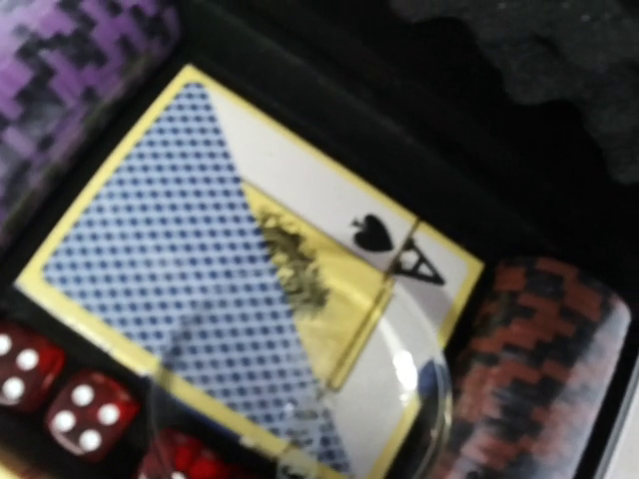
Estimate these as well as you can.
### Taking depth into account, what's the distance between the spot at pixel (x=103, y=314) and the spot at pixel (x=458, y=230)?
The distance is about 8.6 cm.

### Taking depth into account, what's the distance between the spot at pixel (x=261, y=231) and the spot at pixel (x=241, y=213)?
The distance is about 0.6 cm.

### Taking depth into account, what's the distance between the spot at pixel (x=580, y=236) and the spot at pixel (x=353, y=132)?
The distance is about 6.3 cm.

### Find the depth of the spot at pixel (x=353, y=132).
11.9 cm from the camera.

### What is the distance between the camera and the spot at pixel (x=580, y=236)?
Close to 12.1 cm.

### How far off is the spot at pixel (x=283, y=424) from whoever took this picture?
About 10.5 cm from the camera.

